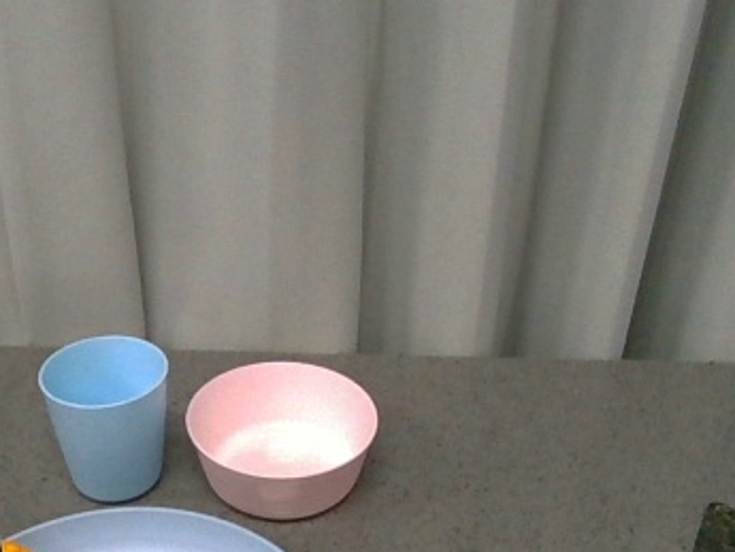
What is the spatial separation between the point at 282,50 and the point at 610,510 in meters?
0.356

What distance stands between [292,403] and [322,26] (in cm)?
25.1

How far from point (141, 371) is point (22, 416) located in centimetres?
12.2

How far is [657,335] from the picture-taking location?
728 millimetres

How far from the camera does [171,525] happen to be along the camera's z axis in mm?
456

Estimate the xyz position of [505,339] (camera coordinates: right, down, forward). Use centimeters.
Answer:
(11.4, 5.4, 72.6)

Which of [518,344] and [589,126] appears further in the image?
[518,344]

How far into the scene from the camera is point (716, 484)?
0.564 metres

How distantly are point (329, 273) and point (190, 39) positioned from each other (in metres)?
0.199

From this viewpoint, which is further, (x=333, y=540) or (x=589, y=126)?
(x=589, y=126)

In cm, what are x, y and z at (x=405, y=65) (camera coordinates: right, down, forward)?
(2.5, -14.6, 60.8)

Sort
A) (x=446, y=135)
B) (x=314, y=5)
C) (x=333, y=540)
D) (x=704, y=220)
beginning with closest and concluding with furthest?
(x=333, y=540) → (x=314, y=5) → (x=446, y=135) → (x=704, y=220)

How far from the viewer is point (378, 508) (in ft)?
1.706

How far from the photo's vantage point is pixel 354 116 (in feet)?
1.996

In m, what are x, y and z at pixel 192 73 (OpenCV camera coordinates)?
(-0.119, -0.137, 0.575)

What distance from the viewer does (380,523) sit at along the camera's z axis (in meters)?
0.509

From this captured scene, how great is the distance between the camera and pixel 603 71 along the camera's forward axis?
2.029ft

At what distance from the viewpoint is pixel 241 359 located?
66.7cm

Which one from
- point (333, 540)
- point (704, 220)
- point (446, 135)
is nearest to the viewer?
point (333, 540)

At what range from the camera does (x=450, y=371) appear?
666 millimetres

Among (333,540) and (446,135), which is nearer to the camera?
(333,540)

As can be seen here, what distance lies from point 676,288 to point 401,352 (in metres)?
0.222

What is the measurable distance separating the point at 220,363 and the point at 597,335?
0.300 metres
